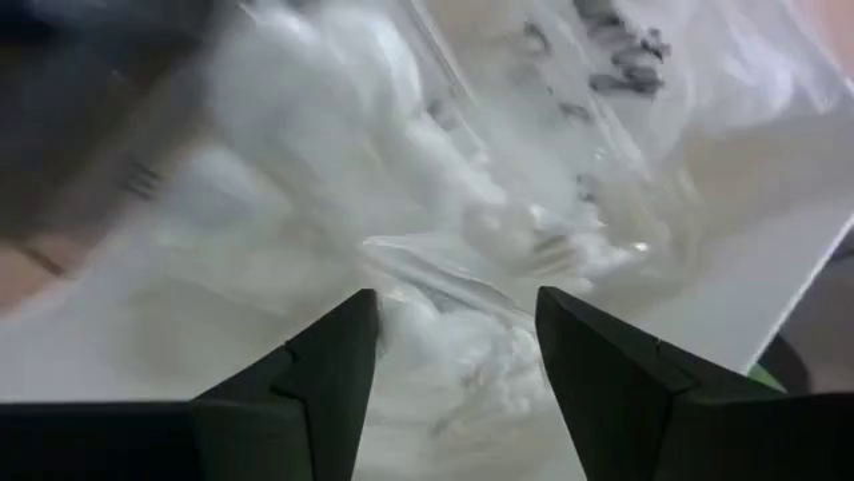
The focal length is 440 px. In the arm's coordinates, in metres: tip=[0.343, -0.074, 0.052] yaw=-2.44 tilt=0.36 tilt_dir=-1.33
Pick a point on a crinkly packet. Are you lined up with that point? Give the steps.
Crinkly packet: pixel (459, 273)
Where the gripper would land: (448, 297)
Error right in the image ≈ 0.004 m
Error up in the image ≈ 0.007 m
Image right, in the arm's axes = (cos(yaw), sin(yaw)) = (cos(-2.44), sin(-2.44)) = (-0.764, -0.645)
Image up, in the arm's axes = (-sin(yaw), cos(yaw)) = (0.645, -0.764)
Move = error right × image right + error up × image up = 0.004 × (-0.764, -0.645) + 0.007 × (0.645, -0.764) = (0.001, -0.008) m
Target = tip + move = (0.343, -0.074) + (0.001, -0.008) = (0.344, -0.082) m
Length of the move = √(0.001² + (-0.008)²) = 0.008 m
Lined up (within 0.02 m)? 0.008 < 0.02, so yes
